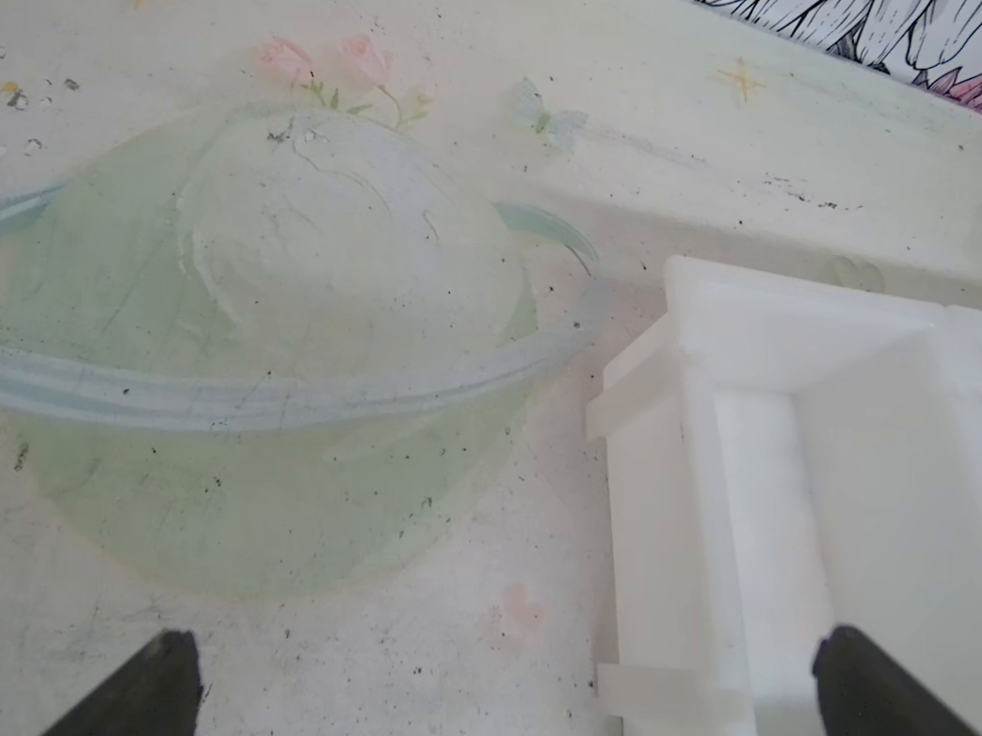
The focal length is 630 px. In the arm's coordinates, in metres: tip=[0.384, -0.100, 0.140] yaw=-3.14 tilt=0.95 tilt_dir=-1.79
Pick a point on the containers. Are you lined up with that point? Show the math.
Containers: pixel (757, 510)
Where the gripper would land if it went straight down: (398, 653)
Offset right in the image ≈ 0.149 m
Offset up in the image ≈ 0.050 m
Image right, in the arm's axes = (cos(yaw), sin(yaw)) = (cos(-3.14), sin(-3.14)) = (-1.000, -0.002)
Image up, in the arm's axes = (-sin(yaw), cos(yaw)) = (0.002, -1.000)
Move = offset right × image right + offset up × image up = 0.149 × (-1.000, -0.002) + 0.050 × (0.002, -1.000) = (-0.149, -0.050) m
Goal = tip + move = (0.384, -0.100) + (-0.149, -0.050) = (0.235, -0.150) m
Distance to move = √((-0.149)² + (-0.050)²) = 0.157 m
Lined up (within 0.02 m)? 0.157 ≥ 0.02, so no
